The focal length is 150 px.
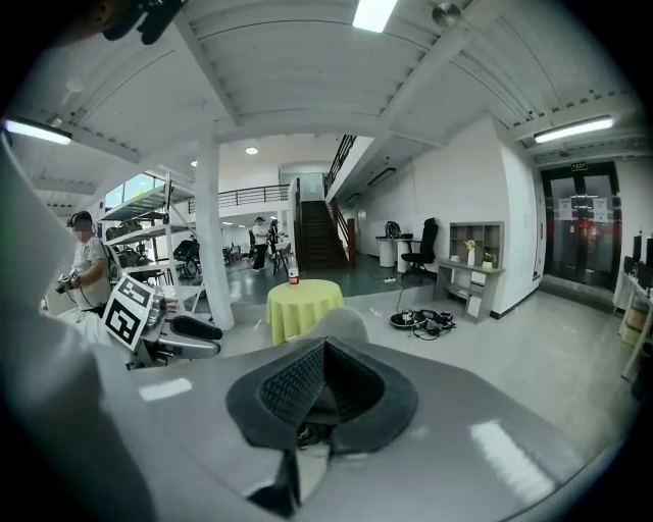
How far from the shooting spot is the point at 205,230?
158.1 centimetres

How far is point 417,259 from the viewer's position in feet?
8.604

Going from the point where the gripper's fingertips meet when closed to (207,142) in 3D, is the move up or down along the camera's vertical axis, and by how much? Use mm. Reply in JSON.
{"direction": "up", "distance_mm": 1615}

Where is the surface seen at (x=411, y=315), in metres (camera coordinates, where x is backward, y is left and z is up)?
(-1.740, -1.063, -0.693)

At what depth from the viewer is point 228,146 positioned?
212.15 inches

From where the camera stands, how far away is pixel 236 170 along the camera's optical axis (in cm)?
600.7

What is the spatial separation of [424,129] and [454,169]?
79.8 cm

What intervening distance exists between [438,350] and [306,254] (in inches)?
146.98

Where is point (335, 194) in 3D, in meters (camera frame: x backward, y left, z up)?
(-5.037, -0.270, 2.287)

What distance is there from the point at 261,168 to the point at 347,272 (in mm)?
6321

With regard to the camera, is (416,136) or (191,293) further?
(416,136)

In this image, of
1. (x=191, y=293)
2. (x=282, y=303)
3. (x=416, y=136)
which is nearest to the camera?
(x=282, y=303)

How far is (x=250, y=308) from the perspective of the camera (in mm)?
1932

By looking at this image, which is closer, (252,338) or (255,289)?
(252,338)

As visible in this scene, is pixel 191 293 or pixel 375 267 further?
pixel 375 267

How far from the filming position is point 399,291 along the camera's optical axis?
7.259 ft

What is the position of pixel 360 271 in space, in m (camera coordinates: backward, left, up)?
(-3.461, -0.762, -0.253)

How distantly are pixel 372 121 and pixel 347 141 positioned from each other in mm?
2138

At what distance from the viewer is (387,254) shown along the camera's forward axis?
3675 millimetres

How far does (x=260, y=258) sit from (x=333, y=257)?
2127mm

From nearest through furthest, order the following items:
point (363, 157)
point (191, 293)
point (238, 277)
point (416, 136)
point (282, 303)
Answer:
point (282, 303) → point (191, 293) → point (416, 136) → point (363, 157) → point (238, 277)

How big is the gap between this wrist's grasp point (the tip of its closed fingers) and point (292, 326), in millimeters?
1021

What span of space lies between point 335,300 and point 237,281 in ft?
9.327

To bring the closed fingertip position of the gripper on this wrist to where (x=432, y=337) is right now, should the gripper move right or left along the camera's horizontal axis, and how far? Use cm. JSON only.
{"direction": "right", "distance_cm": 117.1}

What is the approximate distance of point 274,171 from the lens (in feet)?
20.799

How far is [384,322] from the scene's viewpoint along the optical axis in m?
1.874

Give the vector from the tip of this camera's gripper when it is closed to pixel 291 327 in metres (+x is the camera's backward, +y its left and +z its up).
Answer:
(-0.907, 0.245, -0.418)
